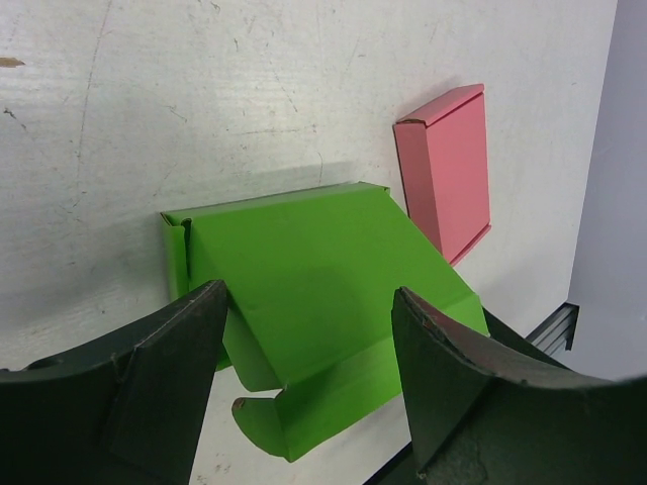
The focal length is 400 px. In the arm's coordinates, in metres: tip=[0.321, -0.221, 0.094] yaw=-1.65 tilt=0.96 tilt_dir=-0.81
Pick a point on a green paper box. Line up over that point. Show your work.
Green paper box: at (313, 262)
Spot straight below the gripper: (287, 284)
Gap right in the image ≈ 0.019 m
Gap up in the image ≈ 0.004 m
Image right, in the arm's axes = (cos(yaw), sin(yaw)) = (cos(-1.65), sin(-1.65)) = (-0.079, -0.997)
Image up, in the arm's axes = (-sin(yaw), cos(yaw)) = (0.997, -0.079)
Move = gap right × image right + gap up × image up = 0.019 × (-0.079, -0.997) + 0.004 × (0.997, -0.079) = (0.002, -0.019) m
New position = tip + move = (0.321, -0.221) + (0.002, -0.019) = (0.323, -0.240) m
Distance to move = √(0.002² + (-0.019)²) = 0.019 m
Lined up already (within 0.02 m)? 0.019 < 0.02, so yes
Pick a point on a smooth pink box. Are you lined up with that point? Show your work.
Smooth pink box: at (441, 141)
Spot straight below the gripper: (287, 284)
Gap right in the image ≈ 0.168 m
Gap up in the image ≈ 0.060 m
Image right, in the arm's axes = (cos(yaw), sin(yaw)) = (cos(-1.65), sin(-1.65)) = (-0.079, -0.997)
Image up, in the arm's axes = (-sin(yaw), cos(yaw)) = (0.997, -0.079)
Move = gap right × image right + gap up × image up = 0.168 × (-0.079, -0.997) + 0.060 × (0.997, -0.079) = (0.047, -0.172) m
New position = tip + move = (0.321, -0.221) + (0.047, -0.172) = (0.368, -0.393) m
Distance to move = √(0.047² + (-0.172)²) = 0.178 m
Lined up (within 0.02 m)? 0.178 ≥ 0.02, so no
